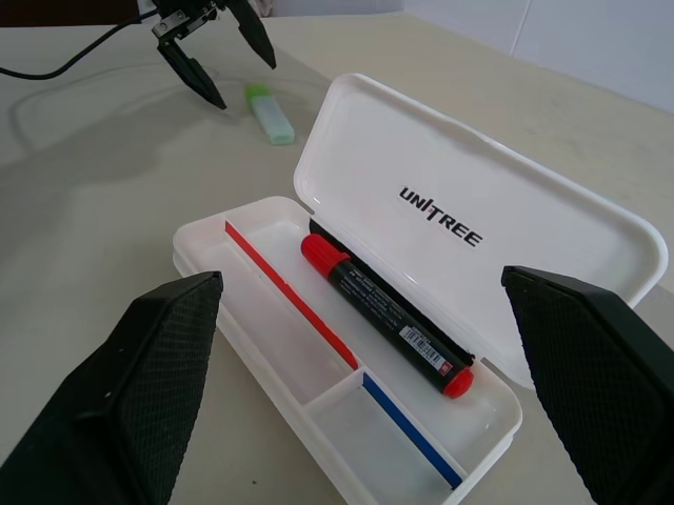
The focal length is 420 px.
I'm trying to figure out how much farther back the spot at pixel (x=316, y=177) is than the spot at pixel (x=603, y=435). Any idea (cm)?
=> 19.8
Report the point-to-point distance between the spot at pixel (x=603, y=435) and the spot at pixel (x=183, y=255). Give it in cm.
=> 21.2
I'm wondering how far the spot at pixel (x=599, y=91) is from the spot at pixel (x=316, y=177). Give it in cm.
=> 49.2
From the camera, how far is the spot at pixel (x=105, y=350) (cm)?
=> 6.3
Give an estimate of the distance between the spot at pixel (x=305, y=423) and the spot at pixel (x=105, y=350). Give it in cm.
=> 11.9
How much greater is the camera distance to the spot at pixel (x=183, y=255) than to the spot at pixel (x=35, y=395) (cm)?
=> 4.7
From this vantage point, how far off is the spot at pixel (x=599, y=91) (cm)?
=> 54.5
